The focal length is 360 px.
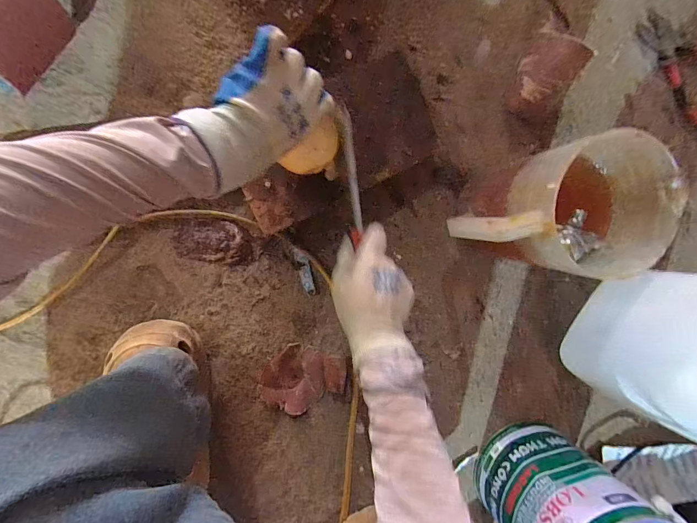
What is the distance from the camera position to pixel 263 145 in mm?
311

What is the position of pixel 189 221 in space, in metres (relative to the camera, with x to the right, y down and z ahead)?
(-0.212, -0.054, 0.473)

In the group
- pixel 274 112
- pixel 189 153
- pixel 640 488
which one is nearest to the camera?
pixel 189 153

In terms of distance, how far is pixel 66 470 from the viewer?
0.556 feet

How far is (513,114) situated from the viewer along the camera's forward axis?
511mm

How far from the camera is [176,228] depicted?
47.5 cm

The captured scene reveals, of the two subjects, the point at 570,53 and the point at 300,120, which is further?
the point at 570,53

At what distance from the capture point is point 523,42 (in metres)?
0.52

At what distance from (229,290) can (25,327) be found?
0.26 meters

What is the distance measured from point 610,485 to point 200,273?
570 mm

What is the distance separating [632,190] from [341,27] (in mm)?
406

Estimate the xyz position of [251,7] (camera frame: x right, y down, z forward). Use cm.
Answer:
(-12.6, -32.8, 46.1)

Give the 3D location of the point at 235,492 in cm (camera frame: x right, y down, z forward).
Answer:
(-16.2, 33.2, 51.1)

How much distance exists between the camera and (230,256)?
1.582 ft

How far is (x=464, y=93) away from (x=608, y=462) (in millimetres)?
620

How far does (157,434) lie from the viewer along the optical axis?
28.2 cm

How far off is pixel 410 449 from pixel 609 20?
0.64 meters

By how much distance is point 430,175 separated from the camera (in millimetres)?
506

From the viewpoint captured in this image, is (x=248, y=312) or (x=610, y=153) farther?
(x=248, y=312)

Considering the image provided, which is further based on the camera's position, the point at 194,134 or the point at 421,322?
the point at 421,322

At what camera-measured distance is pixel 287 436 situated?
51.1 centimetres

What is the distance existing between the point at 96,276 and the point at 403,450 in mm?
431

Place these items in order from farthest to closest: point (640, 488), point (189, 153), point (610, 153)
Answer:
point (640, 488)
point (610, 153)
point (189, 153)
